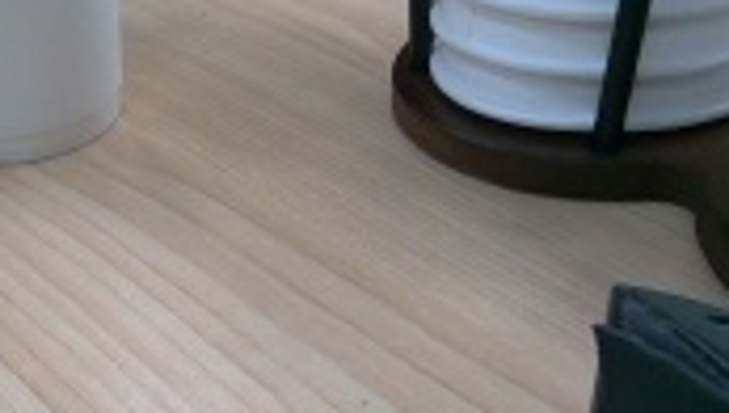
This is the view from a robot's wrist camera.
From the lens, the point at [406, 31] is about 33.9 cm away.
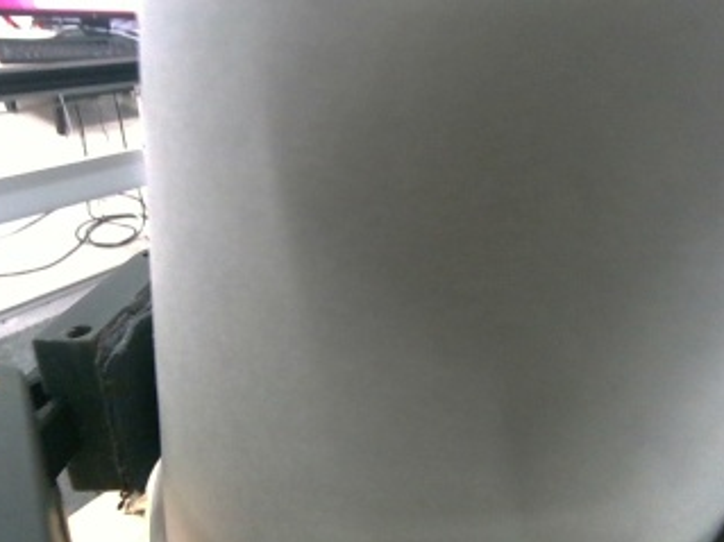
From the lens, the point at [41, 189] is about 156.7 cm away.
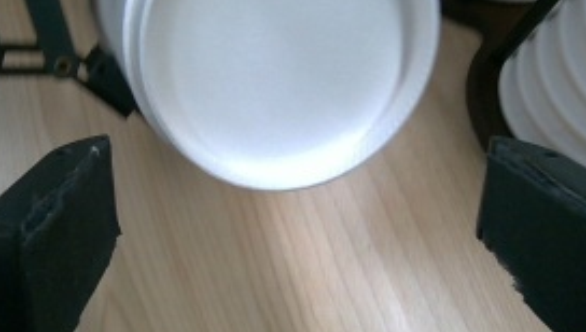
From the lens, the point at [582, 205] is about 7.4 cm away.
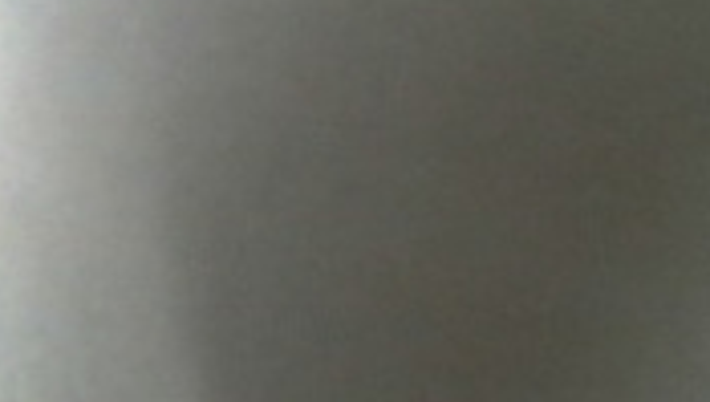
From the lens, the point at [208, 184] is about 4.8 cm away.
